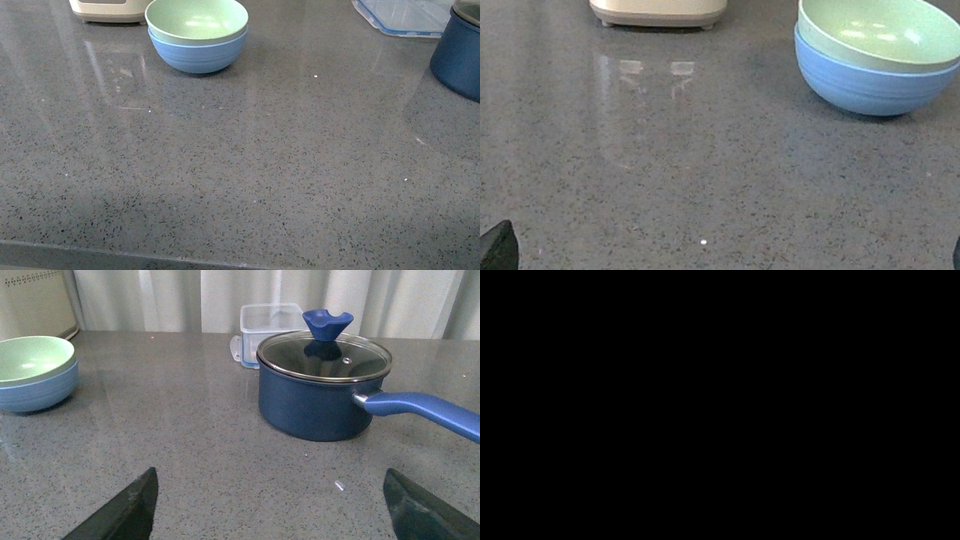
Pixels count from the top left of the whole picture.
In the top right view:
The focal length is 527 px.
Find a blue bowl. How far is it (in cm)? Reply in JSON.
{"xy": [873, 83], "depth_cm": 38.9}
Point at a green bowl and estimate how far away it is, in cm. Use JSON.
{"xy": [880, 25], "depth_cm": 48.6}
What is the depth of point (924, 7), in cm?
45.5
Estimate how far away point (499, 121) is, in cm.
41.0
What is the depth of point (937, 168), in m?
0.38
